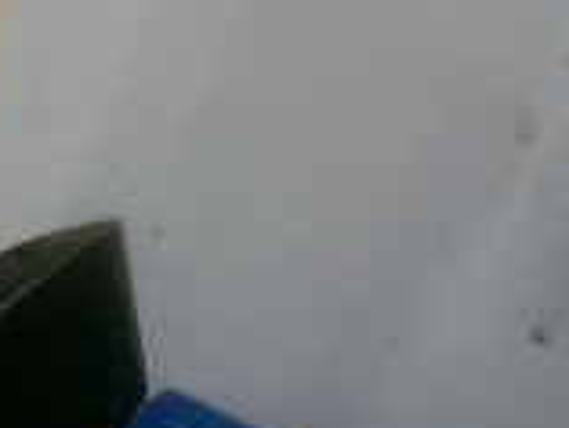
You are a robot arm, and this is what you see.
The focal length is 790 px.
Measured from the camera, pixel (414,5) is 28.8 centimeters away.
The depth of pixel (360,400) is 31.1 centimeters.
From pixel (335,350) to pixel (364,418) it is 3.0 centimeters.
The camera is separated from pixel (534,386) by 29.0 centimeters.
The straight-line distance between pixel (201,397) and pixel (414,5) is 17.7 centimeters.
Pixel (201,397) appears at a camera distance of 33.1 centimeters.
From where the picture was taken, pixel (121,183) is about 32.9 centimeters away.
The distance between the lens and pixel (364,418) is 31.2 centimeters.
